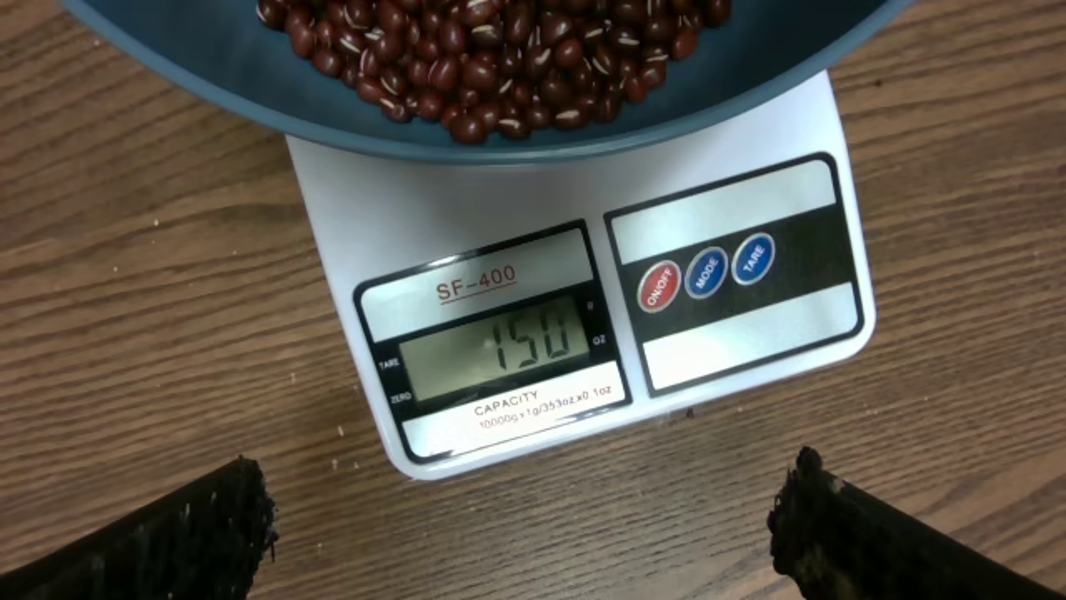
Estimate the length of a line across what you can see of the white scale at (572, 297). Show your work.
Physical span: about 15.1 cm
Edges: (340, 314), (852, 186)
Span in pixels = sqrt((852 - 340)^2 + (314 - 186)^2) = 528 px
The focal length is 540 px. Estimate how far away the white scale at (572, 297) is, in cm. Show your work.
Distance from the camera = focal length * physical span / span in pixels = 540 * 15.1 / 528 = 15.4 cm
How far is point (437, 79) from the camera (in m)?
0.119
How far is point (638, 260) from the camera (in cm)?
15.5
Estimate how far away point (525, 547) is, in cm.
17.6
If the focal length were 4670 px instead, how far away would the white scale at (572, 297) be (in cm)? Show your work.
Distance from the camera = focal length * physical span / span in pixels = 4670 * 15.1 / 528 = 133.6 cm
